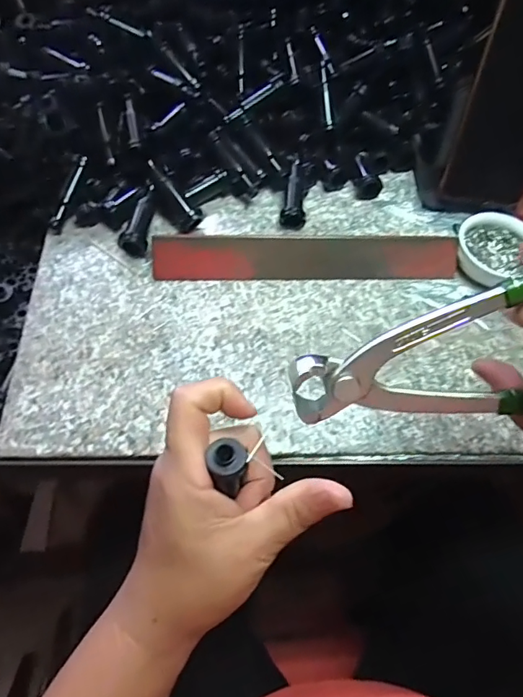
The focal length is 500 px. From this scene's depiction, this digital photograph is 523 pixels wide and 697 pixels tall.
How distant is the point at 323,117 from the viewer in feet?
1.56

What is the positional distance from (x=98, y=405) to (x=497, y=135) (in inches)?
17.41

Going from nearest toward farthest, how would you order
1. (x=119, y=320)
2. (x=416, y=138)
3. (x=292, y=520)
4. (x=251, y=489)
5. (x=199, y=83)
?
(x=292, y=520) → (x=251, y=489) → (x=119, y=320) → (x=199, y=83) → (x=416, y=138)

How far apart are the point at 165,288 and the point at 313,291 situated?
0.12 metres

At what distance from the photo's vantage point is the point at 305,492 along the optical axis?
0.22 m

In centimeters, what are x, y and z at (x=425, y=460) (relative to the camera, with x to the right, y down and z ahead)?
(11.8, 8.0, 35.6)

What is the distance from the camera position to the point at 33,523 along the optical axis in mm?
915

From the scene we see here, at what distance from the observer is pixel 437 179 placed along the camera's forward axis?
465 millimetres

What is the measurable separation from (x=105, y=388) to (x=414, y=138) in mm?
414

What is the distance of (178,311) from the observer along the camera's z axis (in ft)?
1.32

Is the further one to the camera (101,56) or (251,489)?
(101,56)

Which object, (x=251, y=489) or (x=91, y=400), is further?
(x=91, y=400)

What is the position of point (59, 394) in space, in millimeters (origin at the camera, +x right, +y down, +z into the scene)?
(-145, 33, 357)

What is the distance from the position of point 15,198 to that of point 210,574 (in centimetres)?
38.4

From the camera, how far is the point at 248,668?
48.4 cm

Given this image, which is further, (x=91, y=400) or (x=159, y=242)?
(x=159, y=242)

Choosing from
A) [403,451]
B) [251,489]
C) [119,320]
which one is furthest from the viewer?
[119,320]

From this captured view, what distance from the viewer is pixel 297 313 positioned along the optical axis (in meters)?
0.41

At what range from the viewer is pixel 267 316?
0.41m

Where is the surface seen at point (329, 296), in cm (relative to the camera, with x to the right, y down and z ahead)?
(5.8, -4.4, 42.2)

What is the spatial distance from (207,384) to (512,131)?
414 millimetres

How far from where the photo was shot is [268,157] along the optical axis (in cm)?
46.0

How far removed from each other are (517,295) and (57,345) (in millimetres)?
313
